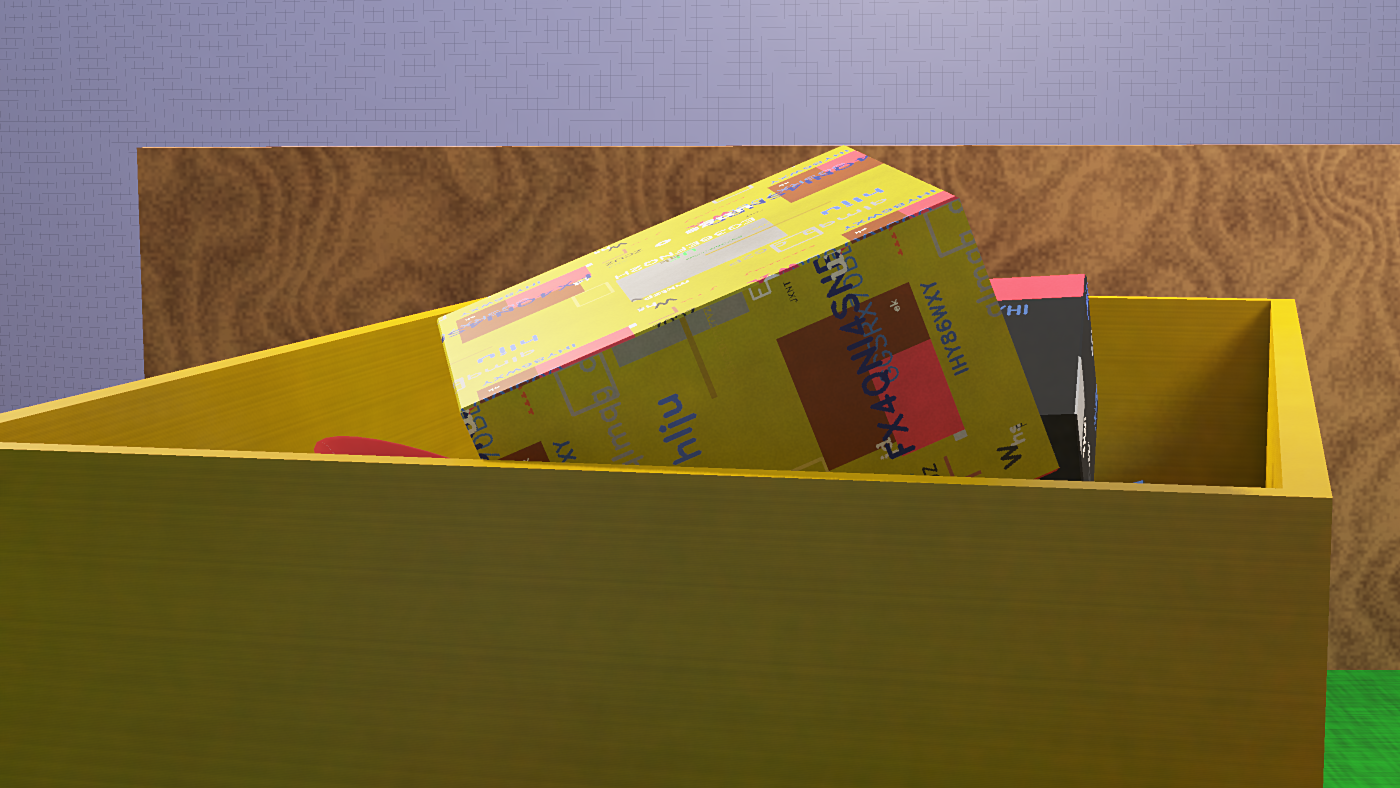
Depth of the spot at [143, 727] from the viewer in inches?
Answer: 24.8
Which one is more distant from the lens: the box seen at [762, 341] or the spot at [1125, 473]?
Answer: spot at [1125, 473]
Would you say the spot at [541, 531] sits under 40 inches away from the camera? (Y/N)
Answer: Y.
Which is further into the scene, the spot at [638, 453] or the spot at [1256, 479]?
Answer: spot at [1256, 479]
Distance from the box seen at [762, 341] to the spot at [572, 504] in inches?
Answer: 3.0
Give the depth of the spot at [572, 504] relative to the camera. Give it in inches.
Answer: 23.2
